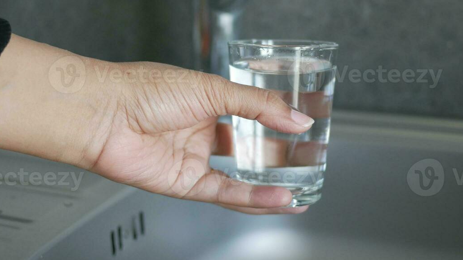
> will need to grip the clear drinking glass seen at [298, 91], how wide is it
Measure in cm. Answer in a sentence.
The breadth of the clear drinking glass seen at [298, 91] is about 6 cm.
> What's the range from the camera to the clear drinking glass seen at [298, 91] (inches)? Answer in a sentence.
The camera sees the clear drinking glass seen at [298, 91] at a depth of 19 in.
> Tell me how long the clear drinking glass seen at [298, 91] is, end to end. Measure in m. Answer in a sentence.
At its longest, the clear drinking glass seen at [298, 91] measures roughly 0.10 m.
